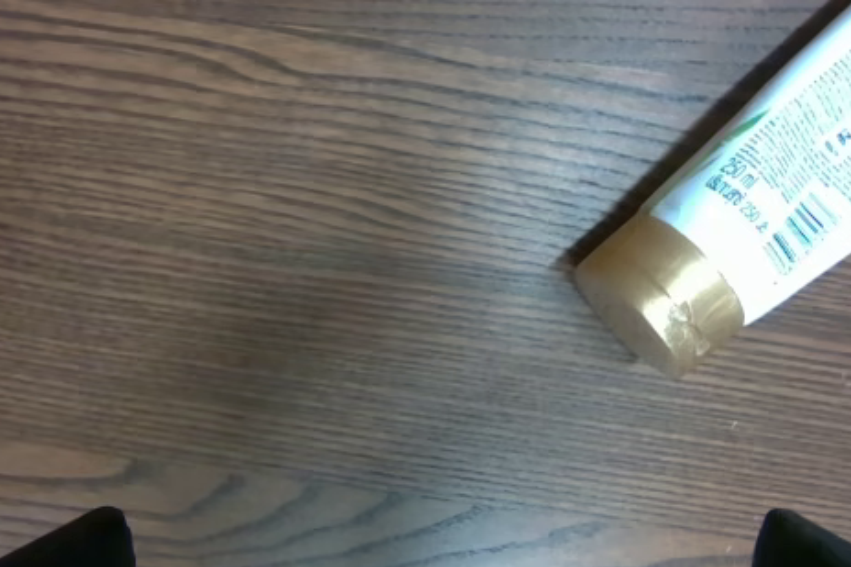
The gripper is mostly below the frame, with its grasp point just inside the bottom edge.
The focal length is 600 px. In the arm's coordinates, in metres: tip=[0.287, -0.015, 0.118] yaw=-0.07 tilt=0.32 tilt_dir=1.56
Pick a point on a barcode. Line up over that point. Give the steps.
Barcode: at (811, 221)
Going straight down, the gripper lands at: (438, 375)
Offset right in the image ≈ 0.108 m
Offset up in the image ≈ 0.056 m
Image right, in the arm's axes = (cos(yaw), sin(yaw)) = (cos(-0.07), sin(-0.07)) = (0.998, -0.070)
Image up, in the arm's axes = (-sin(yaw), cos(yaw)) = (0.070, 0.998)
Move = offset right · image right + offset up · image up = 0.108 · (0.998, -0.070) + 0.056 · (0.070, 0.998) = (0.112, 0.048) m
New position = tip + move = (0.287, -0.015) + (0.112, 0.048) = (0.399, 0.033) m
Length of the move = √(0.112² + 0.048²) = 0.122 m
Lined up before the move (within 0.02 m)? 0.122 ≥ 0.02, so no
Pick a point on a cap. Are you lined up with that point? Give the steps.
Cap: at (653, 285)
Going straight down, the gripper lands at: (438, 375)
Offset right in the image ≈ 0.064 m
Offset up in the image ≈ 0.037 m
Image right, in the arm's axes = (cos(yaw), sin(yaw)) = (cos(-0.07), sin(-0.07)) = (0.998, -0.070)
Image up, in the arm's axes = (-sin(yaw), cos(yaw)) = (0.070, 0.998)
Move = offset right · image right + offset up · image up = 0.064 · (0.998, -0.070) + 0.037 · (0.070, 0.998) = (0.066, 0.032) m
New position = tip + move = (0.287, -0.015) + (0.066, 0.032) = (0.353, 0.017) m
Length of the move = √(0.066² + 0.032²) = 0.073 m
Lined up (within 0.02 m)? 0.073 ≥ 0.02, so no
